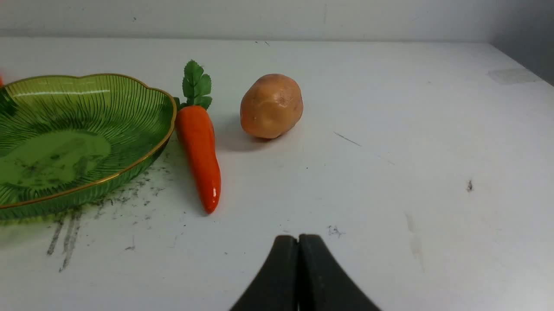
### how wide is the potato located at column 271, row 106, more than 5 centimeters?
Yep

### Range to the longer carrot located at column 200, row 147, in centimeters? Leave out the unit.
38.2

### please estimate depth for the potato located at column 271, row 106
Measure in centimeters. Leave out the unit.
41.0

